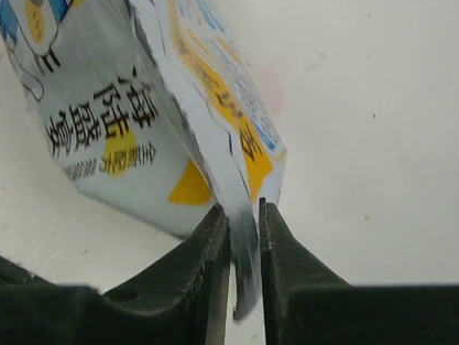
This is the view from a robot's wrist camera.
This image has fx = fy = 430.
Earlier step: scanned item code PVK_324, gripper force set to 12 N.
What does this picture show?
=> A dark two-fingered gripper is at the edge of a shiny printed packet on a pale surface.
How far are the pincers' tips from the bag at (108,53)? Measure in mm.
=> 88 mm, roughly.
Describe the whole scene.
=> A shiny silver packet with yellow and blue printing and dark Chinese characters takes up the left and middle of the view. The dark fingers of a gripper come up from the bottom edge, with part of the packet at their tips. The surface behind is pale and mostly bare, with a few small specks.
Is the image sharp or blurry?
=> Somewhat blurry and soft
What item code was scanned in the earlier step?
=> The scanned item code was PVK_324.
